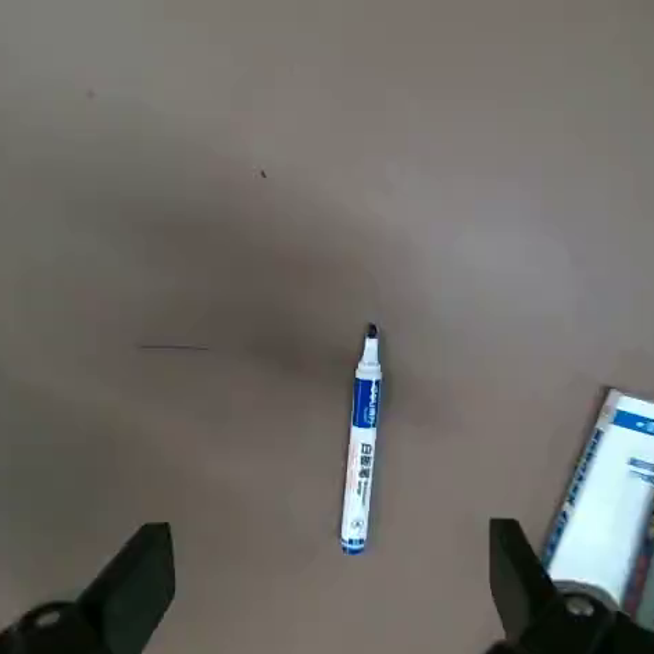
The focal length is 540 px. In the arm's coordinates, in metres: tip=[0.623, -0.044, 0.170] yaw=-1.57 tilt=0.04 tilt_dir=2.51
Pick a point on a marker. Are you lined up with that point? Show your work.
Marker: at (363, 445)
Going straight down, the gripper lands at: (357, 393)
Gap right in the image ≈ 0.003 m
Gap up in the image ≈ -0.031 m
Image right, in the arm's axes = (cos(yaw), sin(yaw)) = (cos(-1.57), sin(-1.57)) = (0.001, -1.000)
Image up, in the arm's axes = (-sin(yaw), cos(yaw)) = (1.000, 0.001)
Move = gap right · image right + gap up · image up = 0.003 · (0.001, -1.000) + (-0.031) · (1.000, 0.001) = (-0.031, -0.003) m
Target = tip + move = (0.623, -0.044) + (-0.031, -0.003) = (0.592, -0.047) m
Distance to move = √((-0.031)² + (-0.003)²) = 0.031 m
Lined up (within 0.02 m)? 0.031 ≥ 0.02, so no
